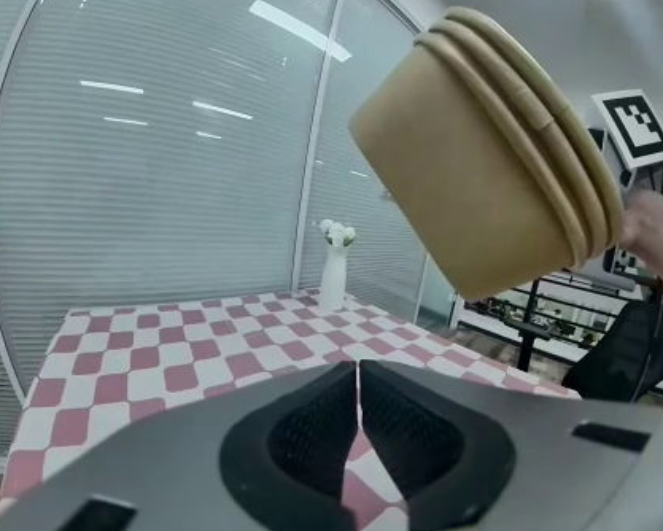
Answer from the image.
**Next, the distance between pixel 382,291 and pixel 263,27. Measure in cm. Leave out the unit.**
143.7

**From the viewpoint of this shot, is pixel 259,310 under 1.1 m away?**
yes

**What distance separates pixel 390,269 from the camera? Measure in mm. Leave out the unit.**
1436

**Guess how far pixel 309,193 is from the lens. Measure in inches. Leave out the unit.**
37.6

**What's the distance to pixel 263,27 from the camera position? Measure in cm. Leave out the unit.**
61.5

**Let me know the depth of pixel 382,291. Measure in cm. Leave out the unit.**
144.9

